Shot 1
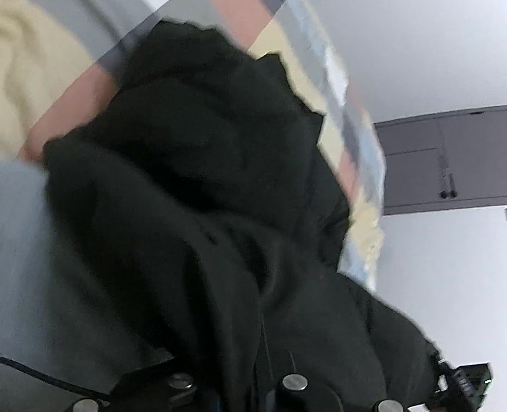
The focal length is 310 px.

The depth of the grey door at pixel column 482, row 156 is 157cm.
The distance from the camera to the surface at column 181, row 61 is 30cm.
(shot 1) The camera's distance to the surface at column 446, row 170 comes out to 169cm.
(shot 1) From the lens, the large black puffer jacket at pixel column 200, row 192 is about 29cm away.
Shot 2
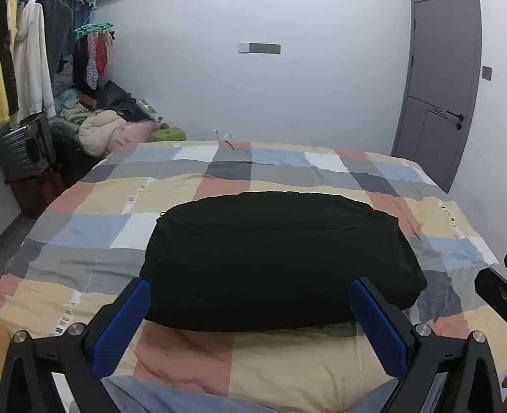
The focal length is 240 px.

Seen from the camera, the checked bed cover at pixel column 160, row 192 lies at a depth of 70cm.
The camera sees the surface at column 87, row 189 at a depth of 70cm.
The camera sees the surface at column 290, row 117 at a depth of 189cm.
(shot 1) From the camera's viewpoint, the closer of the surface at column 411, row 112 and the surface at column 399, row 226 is the surface at column 399, row 226.
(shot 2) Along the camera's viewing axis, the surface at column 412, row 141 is 165cm out.
